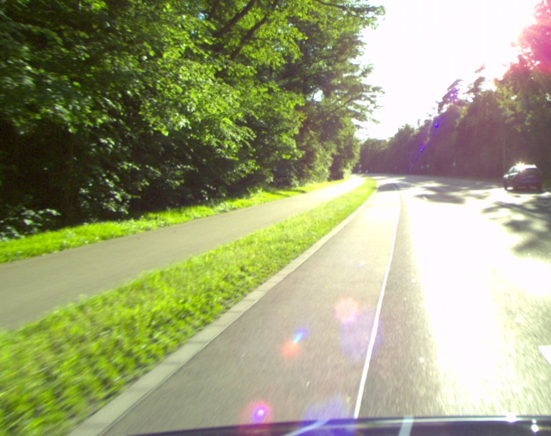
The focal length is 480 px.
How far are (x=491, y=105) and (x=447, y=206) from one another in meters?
62.2

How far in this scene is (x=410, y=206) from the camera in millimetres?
20862

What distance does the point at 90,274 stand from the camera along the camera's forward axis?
30.8 ft

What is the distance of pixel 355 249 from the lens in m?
10.5

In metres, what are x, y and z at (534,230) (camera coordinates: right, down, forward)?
(6.47, 0.38, 11.01)

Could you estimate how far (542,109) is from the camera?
3769cm

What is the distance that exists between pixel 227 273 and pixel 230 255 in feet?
5.71

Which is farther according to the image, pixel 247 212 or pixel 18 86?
pixel 247 212

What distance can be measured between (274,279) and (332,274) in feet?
3.05

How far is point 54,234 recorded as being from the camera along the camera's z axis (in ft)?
45.6

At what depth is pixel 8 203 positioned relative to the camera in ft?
42.6

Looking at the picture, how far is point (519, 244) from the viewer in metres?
9.34

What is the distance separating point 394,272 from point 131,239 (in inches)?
315

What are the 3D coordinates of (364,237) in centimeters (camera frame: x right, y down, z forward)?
(232, 51, 1220)

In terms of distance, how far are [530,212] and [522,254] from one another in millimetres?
8458

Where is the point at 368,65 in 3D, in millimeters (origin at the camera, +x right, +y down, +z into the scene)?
(12707, -20608, 63434)

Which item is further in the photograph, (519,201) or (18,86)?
(519,201)

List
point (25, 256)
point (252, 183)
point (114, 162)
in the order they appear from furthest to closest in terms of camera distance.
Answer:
point (252, 183) → point (114, 162) → point (25, 256)

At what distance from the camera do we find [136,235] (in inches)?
558

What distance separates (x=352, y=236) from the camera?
1250 centimetres

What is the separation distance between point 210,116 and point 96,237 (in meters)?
6.39

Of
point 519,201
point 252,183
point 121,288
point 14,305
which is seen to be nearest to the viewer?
point 14,305

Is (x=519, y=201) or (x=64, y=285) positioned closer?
(x=64, y=285)
